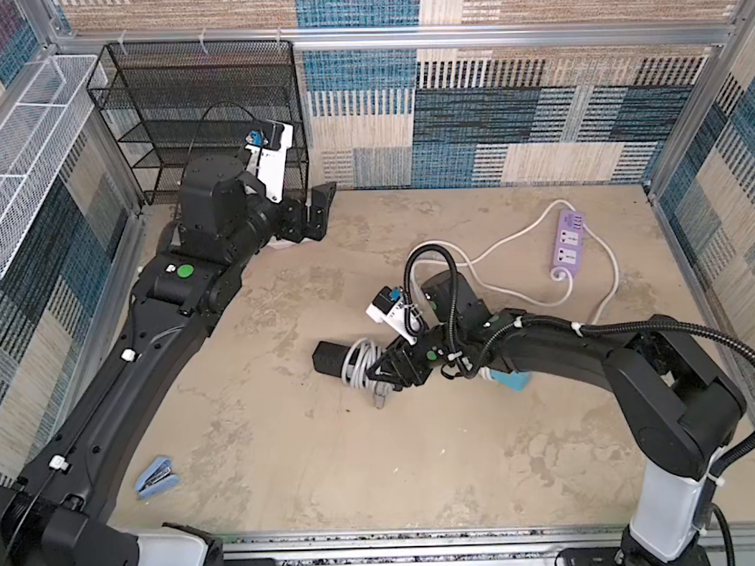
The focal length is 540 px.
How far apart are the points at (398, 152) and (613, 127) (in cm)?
45.8
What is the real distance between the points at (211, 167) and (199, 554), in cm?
45.0
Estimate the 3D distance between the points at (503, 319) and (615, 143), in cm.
66.2
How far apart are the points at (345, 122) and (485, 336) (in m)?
0.607
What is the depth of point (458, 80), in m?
1.062
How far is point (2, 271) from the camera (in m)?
0.675
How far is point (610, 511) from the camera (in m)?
0.816
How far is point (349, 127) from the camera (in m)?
1.141
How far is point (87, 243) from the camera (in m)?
1.078
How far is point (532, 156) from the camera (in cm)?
121.4
